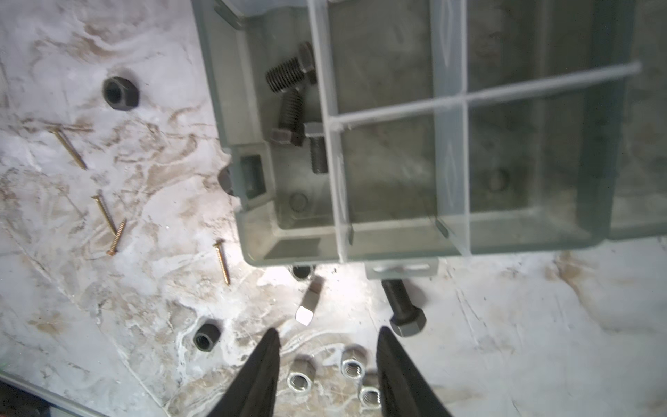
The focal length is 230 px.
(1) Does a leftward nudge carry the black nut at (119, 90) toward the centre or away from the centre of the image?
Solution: away from the centre
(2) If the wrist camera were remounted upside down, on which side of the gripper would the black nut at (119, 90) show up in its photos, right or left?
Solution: right
